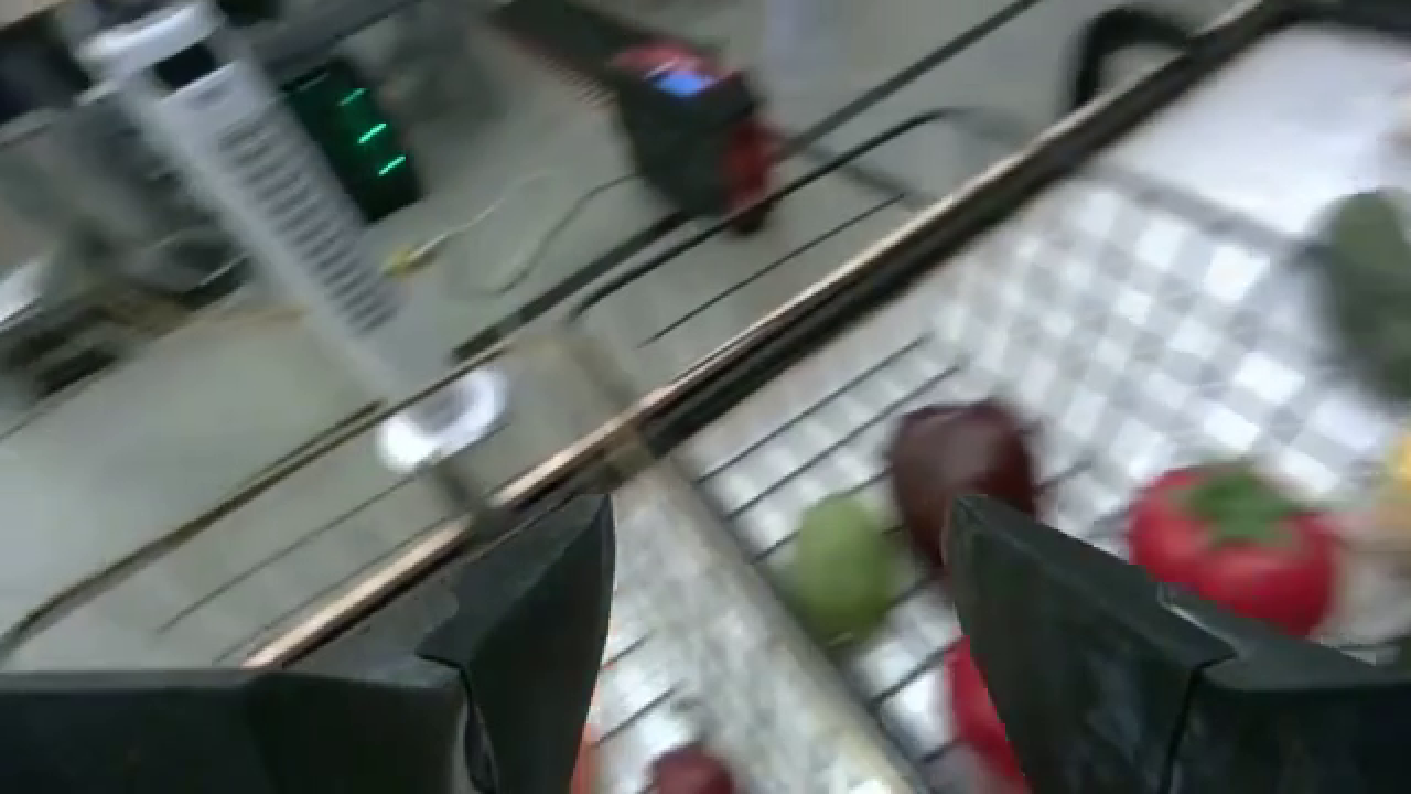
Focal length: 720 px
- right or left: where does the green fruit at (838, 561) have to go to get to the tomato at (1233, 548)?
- Right.
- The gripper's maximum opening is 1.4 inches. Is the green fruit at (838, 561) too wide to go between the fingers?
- Yes.
